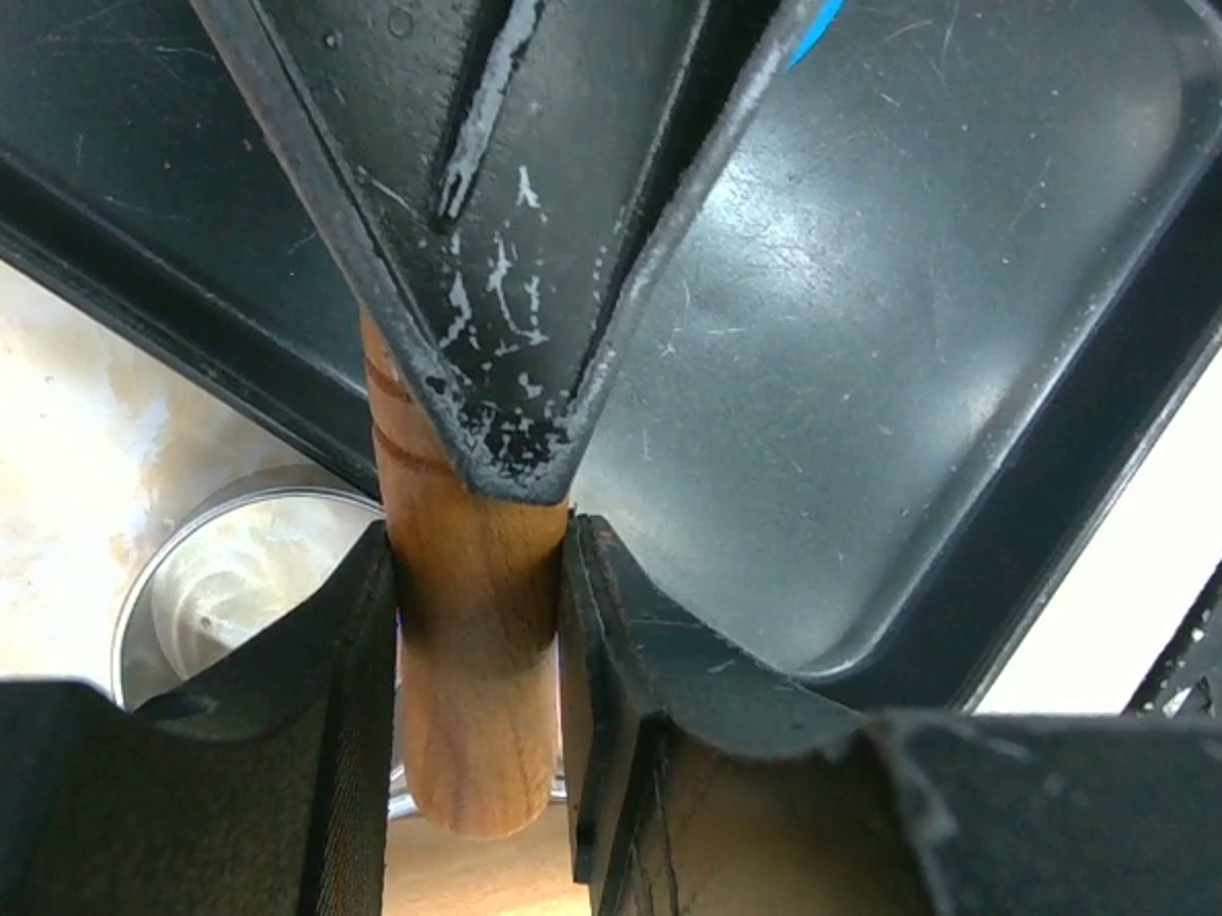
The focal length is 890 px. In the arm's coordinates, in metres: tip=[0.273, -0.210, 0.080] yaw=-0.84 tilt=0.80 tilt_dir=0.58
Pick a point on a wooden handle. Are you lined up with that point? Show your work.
Wooden handle: at (475, 545)
Spot straight below the gripper: (493, 538)
Error right in the picture ≈ -0.007 m
Error up in the picture ≈ 0.005 m
Picture right, in the arm's axes = (cos(yaw), sin(yaw)) = (cos(-0.84), sin(-0.84)) = (0.667, -0.745)
Picture up, in the arm's axes = (-sin(yaw), cos(yaw)) = (0.745, 0.667)
Move = error right × picture right + error up × picture up = -0.007 × (0.667, -0.745) + 0.005 × (0.745, 0.667) = (-0.001, 0.009) m
Target = tip + move = (0.273, -0.210) + (-0.001, 0.009) = (0.272, -0.201) m
Length of the move = √((-0.001)² + 0.009²) = 0.009 m
Lined up (within 0.02 m)? 0.009 < 0.02, so yes
